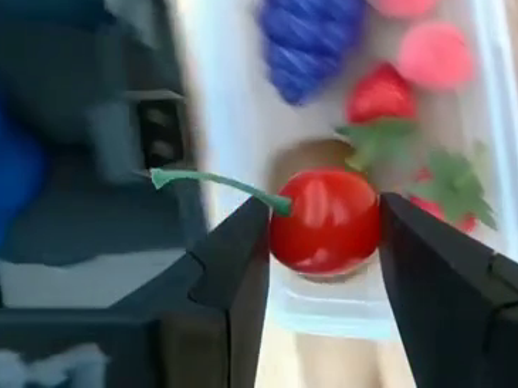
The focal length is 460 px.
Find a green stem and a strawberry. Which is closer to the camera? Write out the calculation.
Green stem: at (278, 202), depth ≈ 10.3 cm
Strawberry: at (382, 98), depth ≈ 19.4 cm
Compare the depths: 10.3 < 19.4
Answer: green stem
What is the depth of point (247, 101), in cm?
25.7
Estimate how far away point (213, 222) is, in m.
0.277
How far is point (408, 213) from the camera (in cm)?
9.3
